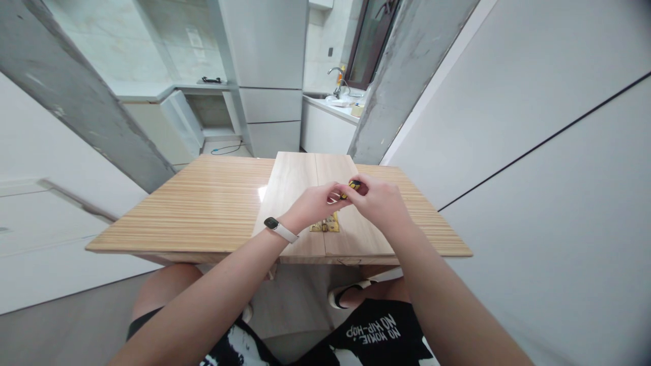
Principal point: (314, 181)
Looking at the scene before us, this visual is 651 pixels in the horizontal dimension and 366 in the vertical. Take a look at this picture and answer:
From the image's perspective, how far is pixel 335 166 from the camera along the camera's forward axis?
64.1 cm

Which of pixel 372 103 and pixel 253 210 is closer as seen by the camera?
pixel 253 210

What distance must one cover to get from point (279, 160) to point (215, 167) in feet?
0.77

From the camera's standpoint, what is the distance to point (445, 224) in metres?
0.46

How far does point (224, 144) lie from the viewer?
207.9 centimetres

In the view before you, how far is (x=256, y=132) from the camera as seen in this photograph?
5.055 ft

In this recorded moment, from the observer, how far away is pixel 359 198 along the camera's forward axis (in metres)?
0.27

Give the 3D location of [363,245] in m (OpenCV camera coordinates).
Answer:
(0.115, 0.201, 0.373)

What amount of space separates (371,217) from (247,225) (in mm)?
317

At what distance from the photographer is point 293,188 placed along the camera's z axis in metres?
0.51

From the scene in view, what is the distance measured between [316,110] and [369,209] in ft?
5.26

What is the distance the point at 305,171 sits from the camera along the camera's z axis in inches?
23.66

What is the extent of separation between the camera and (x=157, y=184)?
1.699ft

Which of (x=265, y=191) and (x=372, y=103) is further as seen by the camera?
(x=372, y=103)

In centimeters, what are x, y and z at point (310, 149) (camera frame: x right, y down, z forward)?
(-5.6, -50.7, 197.3)

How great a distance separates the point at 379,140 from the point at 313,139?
1.17 metres

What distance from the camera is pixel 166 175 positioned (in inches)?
23.78

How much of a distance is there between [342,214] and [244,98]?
140.7 cm

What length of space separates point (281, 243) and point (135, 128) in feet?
2.29

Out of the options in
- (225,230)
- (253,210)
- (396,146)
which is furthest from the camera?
(396,146)

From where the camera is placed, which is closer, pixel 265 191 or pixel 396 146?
pixel 265 191

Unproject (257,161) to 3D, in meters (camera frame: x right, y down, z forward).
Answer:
(-0.228, -0.103, 0.634)

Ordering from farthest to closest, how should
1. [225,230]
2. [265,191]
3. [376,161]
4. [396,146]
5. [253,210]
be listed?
1. [376,161]
2. [396,146]
3. [265,191]
4. [253,210]
5. [225,230]
